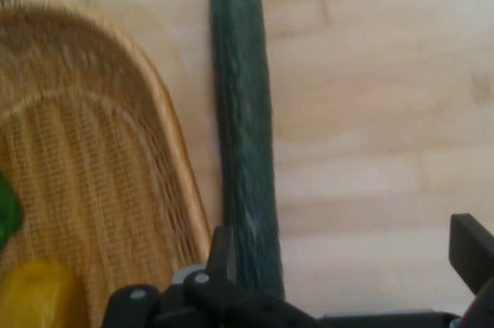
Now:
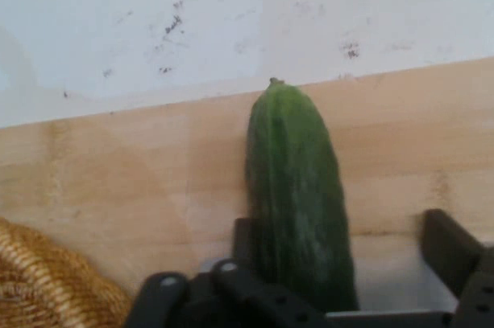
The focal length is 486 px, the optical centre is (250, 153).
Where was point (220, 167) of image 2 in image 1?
[193, 8]
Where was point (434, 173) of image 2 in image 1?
[318, 2]
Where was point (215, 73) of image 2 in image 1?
out of view
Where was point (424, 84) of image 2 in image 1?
out of view
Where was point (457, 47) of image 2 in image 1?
out of view
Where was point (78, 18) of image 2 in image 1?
out of view
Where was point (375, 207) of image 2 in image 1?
[285, 24]
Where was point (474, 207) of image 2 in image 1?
[338, 18]
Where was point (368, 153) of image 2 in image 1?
out of view
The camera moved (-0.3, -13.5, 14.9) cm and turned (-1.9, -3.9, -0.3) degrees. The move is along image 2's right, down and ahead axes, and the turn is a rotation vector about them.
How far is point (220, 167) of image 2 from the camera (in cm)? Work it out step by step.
Same point in image 1: (193, 8)
Lens distortion: small
With the camera's turn undone = (193, 8) rotated by (1.9, 3.9, 0.3) degrees = (227, -9)
Parallax in y = -9 - 167 = -176 px
Pixels from centre = -9 - 153 = -162 px
Depth = (focal length * move down - pixels from centre * move ahead) / parallax = (486 * (-13.5) - (-162) * 14.9) / (-176) = (-6561 - (-2413.8)) / (-176) = -4147.2 / (-176) = 23.6 cm
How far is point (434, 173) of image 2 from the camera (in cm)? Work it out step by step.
Same point in image 1: (318, 2)
Lens distortion: small
With the camera's turn undone = (318, 2) rotated by (1.9, 3.9, 0.3) degrees = (354, -17)
Parallax in y = -17 - 173 = -190 px
Pixels from centre = -17 - 153 = -170 px
Depth = (focal length * move down - pixels from centre * move ahead) / parallax = (486 * (-13.5) - (-170) * 14.9) / (-190) = (-6561 - (-2533)) / (-190) = -4028 / (-190) = 21.2 cm
